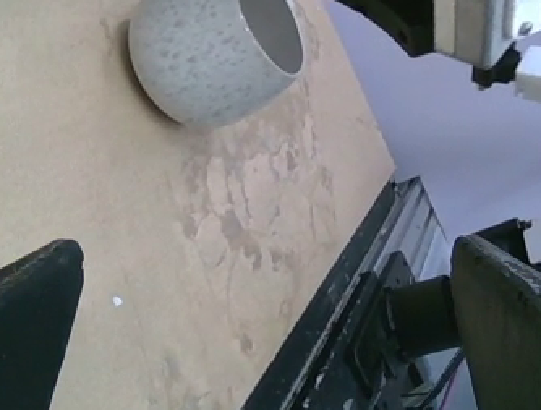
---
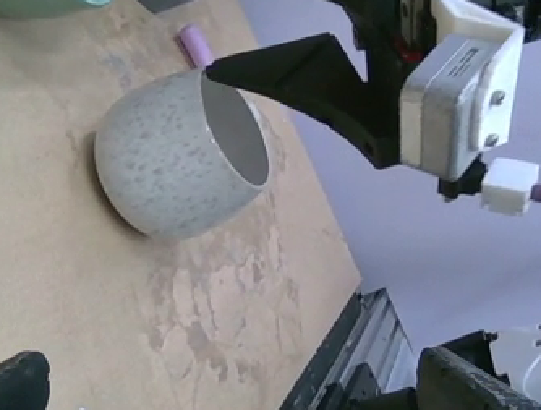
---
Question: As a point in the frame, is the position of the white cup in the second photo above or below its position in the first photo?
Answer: below

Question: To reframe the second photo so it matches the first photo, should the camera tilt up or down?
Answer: down

